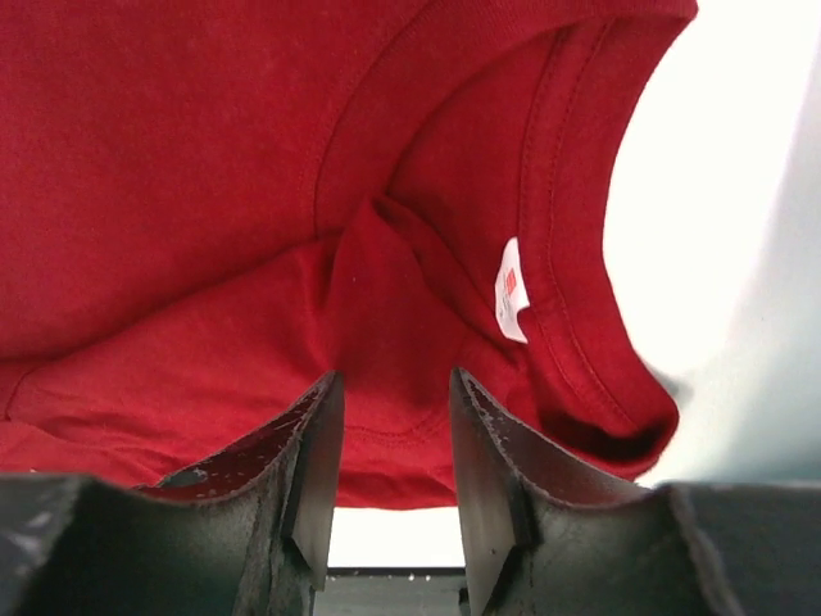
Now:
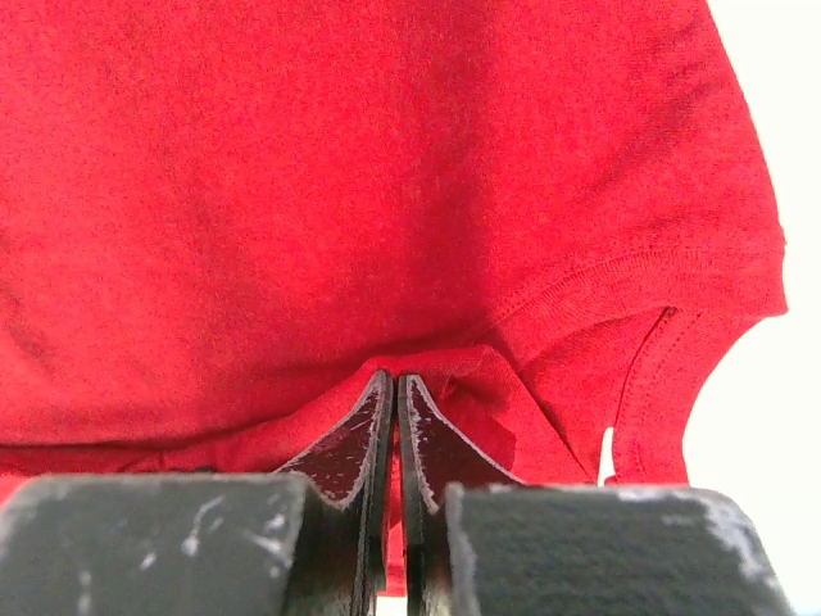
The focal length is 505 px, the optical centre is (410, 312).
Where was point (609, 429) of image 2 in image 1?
[512, 235]
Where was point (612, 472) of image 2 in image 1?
[525, 300]
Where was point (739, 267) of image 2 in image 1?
out of view
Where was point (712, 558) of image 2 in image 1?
on the gripper
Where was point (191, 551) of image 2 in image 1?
on the gripper
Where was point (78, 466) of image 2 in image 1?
out of view
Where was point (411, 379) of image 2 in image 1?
on the gripper
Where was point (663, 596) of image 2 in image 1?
on the gripper
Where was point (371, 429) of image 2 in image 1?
on the gripper
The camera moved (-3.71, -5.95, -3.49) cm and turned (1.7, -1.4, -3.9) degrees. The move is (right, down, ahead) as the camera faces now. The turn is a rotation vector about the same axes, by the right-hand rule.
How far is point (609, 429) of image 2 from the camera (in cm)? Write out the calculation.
Same point in image 1: (512, 235)
Lens distortion: small
Without the rotation = (512, 235) rotated by (-1.7, 1.4, 3.9) degrees = (529, 257)
Parallax in y = 257 - 429 = -172 px
Pixels from centre = 257 - 312 = -55 px
Depth = (focal length · move down - pixels from centre · move ahead) / parallax = (505 · (-5.95) - (-55) · (-3.49)) / (-172) = (-3004.75 - 191.95) / (-172) = -3196.7 / (-172) = 18.6 cm
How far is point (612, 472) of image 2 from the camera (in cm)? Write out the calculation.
Same point in image 1: (525, 300)
Lens distortion: small
Without the rotation = (525, 300) rotated by (-1.7, 1.4, 3.9) degrees = (538, 323)
Parallax in y = 323 - 472 = -149 px
Pixels from centre = 323 - 312 = 11 px
Depth = (focal length · move down - pixels from centre · move ahead) / parallax = (505 · (-5.95) - 11 · (-3.49)) / (-149) = (-3004.75 - (-38.39)) / (-149) = -2966.36 / (-149) = 19.9 cm
